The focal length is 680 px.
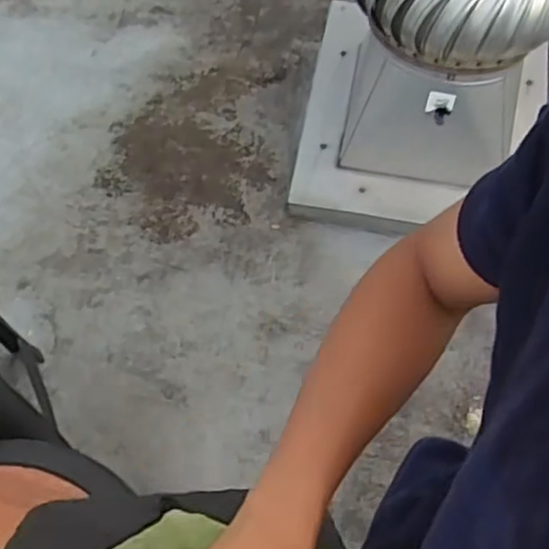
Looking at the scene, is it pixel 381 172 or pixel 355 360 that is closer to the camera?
pixel 355 360

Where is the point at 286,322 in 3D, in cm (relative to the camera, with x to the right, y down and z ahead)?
(3.1, 12.1, 175.5)

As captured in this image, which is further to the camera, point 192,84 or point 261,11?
point 261,11

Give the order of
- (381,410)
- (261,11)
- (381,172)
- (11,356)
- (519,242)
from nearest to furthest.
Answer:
1. (519,242)
2. (381,410)
3. (11,356)
4. (381,172)
5. (261,11)

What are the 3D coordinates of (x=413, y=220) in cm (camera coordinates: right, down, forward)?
(39.1, -15.3, 188.0)

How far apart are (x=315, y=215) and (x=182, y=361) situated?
0.566 metres

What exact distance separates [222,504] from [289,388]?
0.972 metres

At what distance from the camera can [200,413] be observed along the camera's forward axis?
162.8 cm

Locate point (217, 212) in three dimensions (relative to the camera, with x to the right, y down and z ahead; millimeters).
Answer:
(-162, -180, 1942)

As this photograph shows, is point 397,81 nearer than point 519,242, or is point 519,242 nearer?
point 519,242

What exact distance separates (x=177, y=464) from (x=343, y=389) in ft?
3.839

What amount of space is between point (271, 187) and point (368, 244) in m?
0.337

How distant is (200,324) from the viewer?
174.8 centimetres

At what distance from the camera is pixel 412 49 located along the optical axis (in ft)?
5.105

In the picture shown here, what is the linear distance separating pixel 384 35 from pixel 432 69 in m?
0.144

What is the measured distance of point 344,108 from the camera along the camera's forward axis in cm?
197.6

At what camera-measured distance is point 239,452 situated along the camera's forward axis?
158.1cm

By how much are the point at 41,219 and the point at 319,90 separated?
891 mm

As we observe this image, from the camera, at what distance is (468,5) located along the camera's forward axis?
4.701 ft

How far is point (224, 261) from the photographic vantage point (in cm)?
184.9

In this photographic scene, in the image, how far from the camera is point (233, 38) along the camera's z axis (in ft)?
7.795

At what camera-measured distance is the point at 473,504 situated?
13.96 inches

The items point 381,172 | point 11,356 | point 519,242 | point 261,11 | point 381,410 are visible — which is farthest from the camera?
point 261,11
